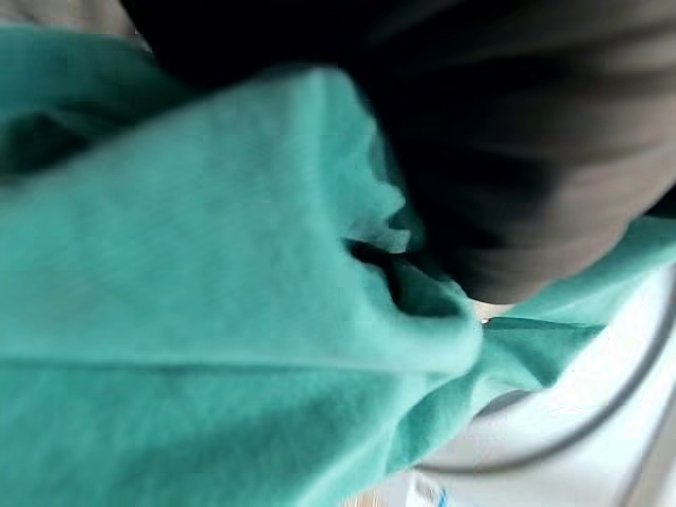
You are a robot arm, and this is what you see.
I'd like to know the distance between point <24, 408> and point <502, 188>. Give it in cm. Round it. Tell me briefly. Measured point to point, point <24, 408> and point <502, 188> are 11cm apart.
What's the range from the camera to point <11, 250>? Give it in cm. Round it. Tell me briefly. Looking through the camera, point <11, 250> is about 6cm away.
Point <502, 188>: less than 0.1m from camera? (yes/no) yes
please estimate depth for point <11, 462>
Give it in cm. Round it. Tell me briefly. From the viewpoint of this photo, point <11, 462> is 6cm away.
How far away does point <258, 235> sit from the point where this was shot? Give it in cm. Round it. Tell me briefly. Point <258, 235> lies at roughly 7cm from the camera.
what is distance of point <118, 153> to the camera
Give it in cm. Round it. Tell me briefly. In camera coordinates, point <118, 153> has a depth of 7cm.
